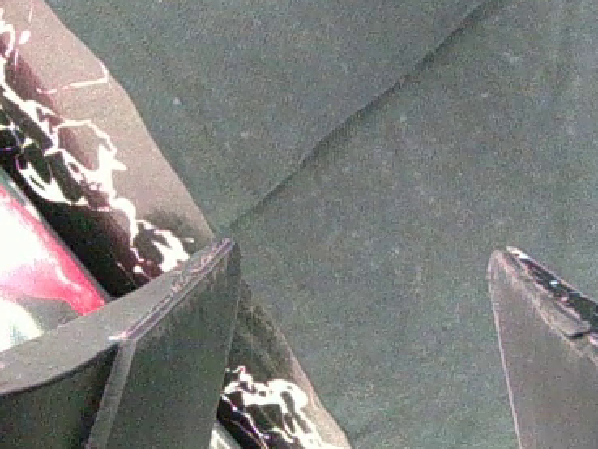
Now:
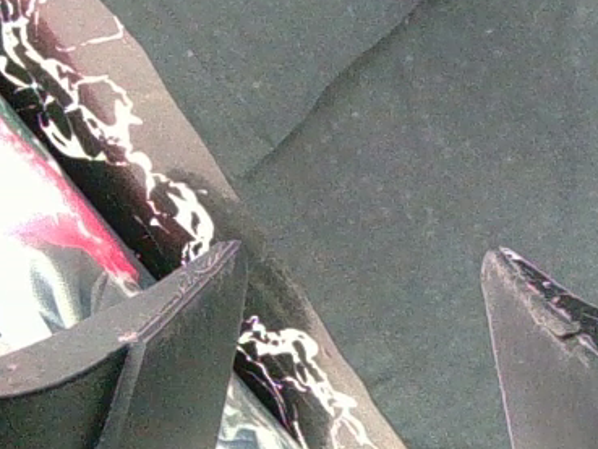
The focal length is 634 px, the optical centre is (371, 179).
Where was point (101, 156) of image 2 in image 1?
[82, 201]
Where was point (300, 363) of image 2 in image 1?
[288, 414]
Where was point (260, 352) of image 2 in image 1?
[246, 403]
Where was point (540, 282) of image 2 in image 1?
on the gripper
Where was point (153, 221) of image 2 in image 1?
[136, 268]
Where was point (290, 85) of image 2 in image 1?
[281, 138]
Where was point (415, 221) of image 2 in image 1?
[404, 277]
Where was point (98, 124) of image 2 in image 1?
[79, 168]
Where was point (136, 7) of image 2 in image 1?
[122, 52]
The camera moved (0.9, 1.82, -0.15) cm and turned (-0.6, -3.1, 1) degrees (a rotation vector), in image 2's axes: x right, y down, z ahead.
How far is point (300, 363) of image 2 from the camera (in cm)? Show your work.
Match in image 1: (288, 414)
Lens distortion: small
Corrected for the turn = (288, 414) rotated by (0.6, 3.1, -1) degrees = (327, 406)
Shift in y = 406 − 363 = 43 px
Pixels from centre = 406 − 179 = 227 px
Depth = (focal length × move down − pixels from centre × move ahead) / shift = (634 × 1.82 − 227 × (-0.15)) / 43 = (1153.88 − (-34.05)) / 43 = 1187.93 / 43 = 27.6 cm
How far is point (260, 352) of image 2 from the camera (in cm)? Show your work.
Match in image 1: (246, 403)
Lens distortion: small
Corrected for the turn = (246, 403) rotated by (0.6, 3.1, -1) degrees = (285, 395)
Shift in y = 395 − 352 = 43 px
Pixels from centre = 395 − 179 = 216 px
Depth = (focal length × move down − pixels from centre × move ahead) / shift = (634 × 1.82 − 216 × (-0.15)) / 43 = (1153.88 − (-32.4)) / 43 = 1186.28 / 43 = 27.6 cm
